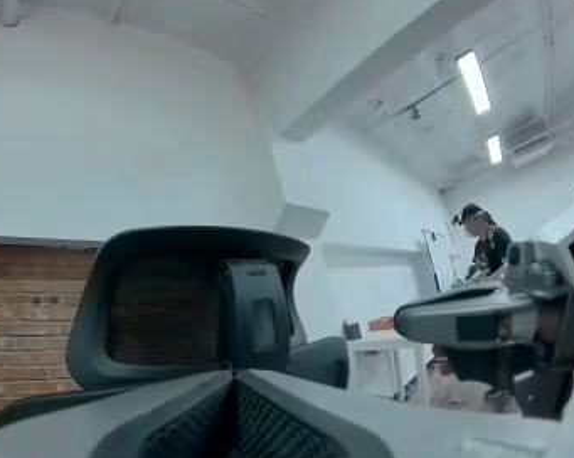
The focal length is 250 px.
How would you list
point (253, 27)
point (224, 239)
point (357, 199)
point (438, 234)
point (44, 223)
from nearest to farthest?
point (224, 239) < point (44, 223) < point (253, 27) < point (357, 199) < point (438, 234)

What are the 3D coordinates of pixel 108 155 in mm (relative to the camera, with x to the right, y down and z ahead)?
(-853, -374, 1015)

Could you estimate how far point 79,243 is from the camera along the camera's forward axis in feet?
2.77

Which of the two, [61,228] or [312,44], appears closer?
[61,228]

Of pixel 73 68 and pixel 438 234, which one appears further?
pixel 438 234

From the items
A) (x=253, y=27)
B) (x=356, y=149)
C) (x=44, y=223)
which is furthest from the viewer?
(x=356, y=149)

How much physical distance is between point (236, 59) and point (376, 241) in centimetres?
214.2

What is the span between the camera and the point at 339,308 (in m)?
1.95

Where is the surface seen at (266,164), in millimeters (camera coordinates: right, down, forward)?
(-115, -397, 1531)

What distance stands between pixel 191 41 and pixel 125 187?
147.9 centimetres

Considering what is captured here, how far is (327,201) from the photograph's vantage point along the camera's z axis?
67.21 inches

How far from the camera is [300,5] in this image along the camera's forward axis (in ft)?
4.83

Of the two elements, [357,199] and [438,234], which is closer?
[357,199]

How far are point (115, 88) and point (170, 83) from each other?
39.9cm

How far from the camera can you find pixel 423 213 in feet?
13.50

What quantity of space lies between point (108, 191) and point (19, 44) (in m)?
1.14

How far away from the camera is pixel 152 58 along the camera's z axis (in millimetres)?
1393

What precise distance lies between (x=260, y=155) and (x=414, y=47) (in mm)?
1073

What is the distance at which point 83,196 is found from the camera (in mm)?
884

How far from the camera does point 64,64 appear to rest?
939 mm

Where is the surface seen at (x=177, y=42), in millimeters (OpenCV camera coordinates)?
(-785, -1497, 1622)

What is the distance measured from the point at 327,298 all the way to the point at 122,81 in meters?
1.91

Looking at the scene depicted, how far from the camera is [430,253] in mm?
3092
